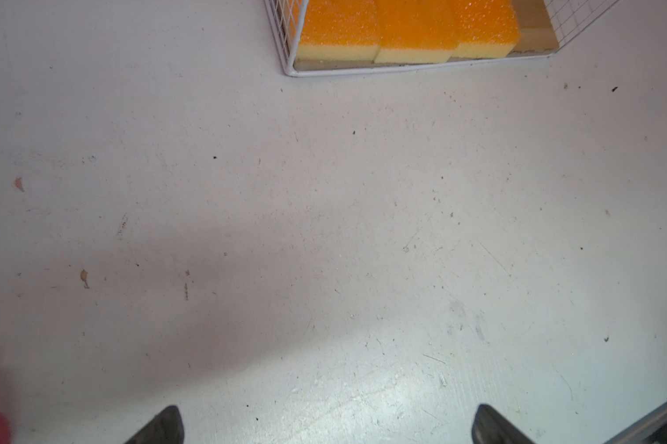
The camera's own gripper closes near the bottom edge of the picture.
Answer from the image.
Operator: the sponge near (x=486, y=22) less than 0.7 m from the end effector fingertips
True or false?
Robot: true
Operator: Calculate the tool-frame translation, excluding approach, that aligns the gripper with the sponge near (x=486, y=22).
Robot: right 0.141 m, up 0.142 m
